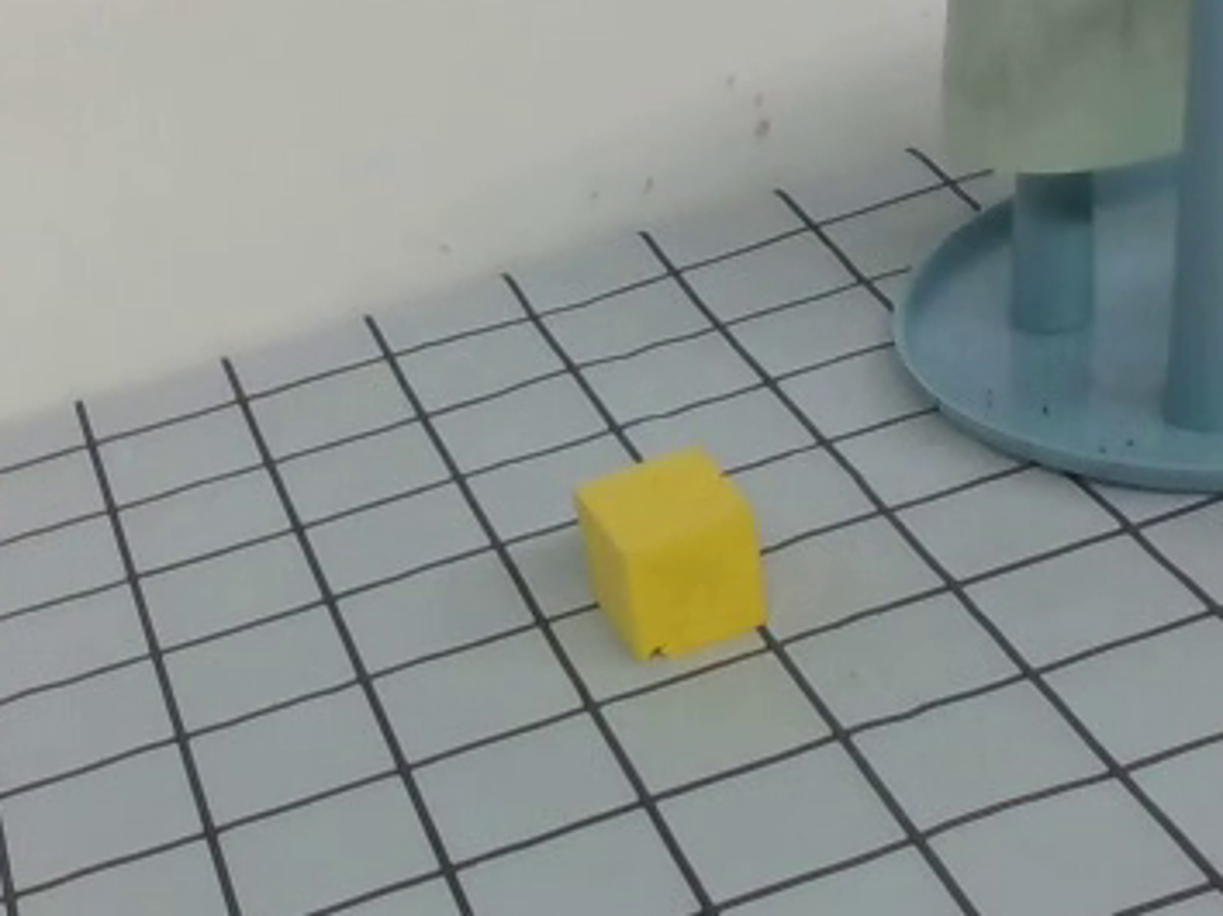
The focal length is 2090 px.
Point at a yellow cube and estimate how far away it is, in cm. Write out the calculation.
Pixel: (671, 534)
Opposite edges: (643, 463), (704, 644)
Apparent size = sqrt((704 - 643)^2 + (644 - 463)^2) = 191 px
Physical size: about 4.9 cm
Distance = focal length * physical size / apparent size = 2090 * 4.9 / 191 = 53.6 cm
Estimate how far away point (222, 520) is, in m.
0.62
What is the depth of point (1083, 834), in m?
0.47
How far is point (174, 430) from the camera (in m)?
0.67
